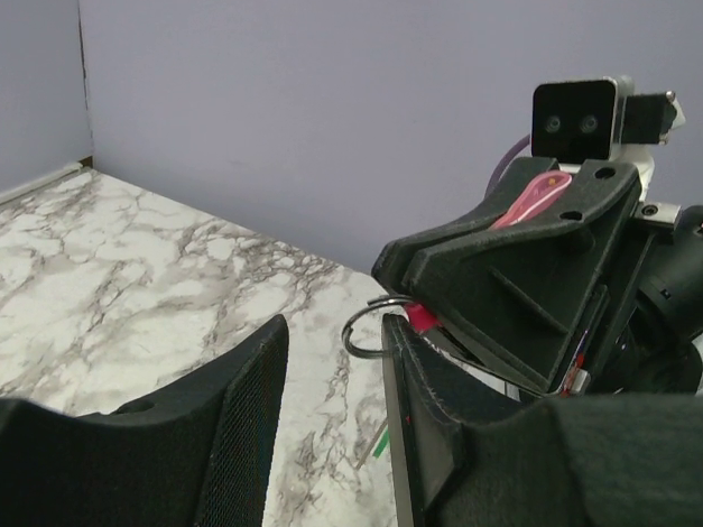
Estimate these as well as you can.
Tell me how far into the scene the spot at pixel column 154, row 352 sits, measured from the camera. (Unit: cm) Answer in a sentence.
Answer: It's roughly 46.7 centimeters from the lens.
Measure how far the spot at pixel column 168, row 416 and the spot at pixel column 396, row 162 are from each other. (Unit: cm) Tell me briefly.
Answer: 60.6 centimeters or so.
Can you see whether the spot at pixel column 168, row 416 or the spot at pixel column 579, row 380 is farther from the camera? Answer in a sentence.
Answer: I think the spot at pixel column 579, row 380.
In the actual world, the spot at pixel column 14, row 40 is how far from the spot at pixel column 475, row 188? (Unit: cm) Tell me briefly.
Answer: Close to 64.2 centimeters.
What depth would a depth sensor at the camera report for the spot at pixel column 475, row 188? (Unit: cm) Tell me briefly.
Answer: About 62.7 centimeters.
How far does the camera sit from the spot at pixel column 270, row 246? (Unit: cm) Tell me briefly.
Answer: Roughly 67.9 centimeters from the viewpoint.
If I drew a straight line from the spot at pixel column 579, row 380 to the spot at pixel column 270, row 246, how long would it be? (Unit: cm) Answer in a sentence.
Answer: It's about 55.9 centimeters.
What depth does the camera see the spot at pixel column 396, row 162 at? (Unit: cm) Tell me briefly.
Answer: About 63.9 centimeters.
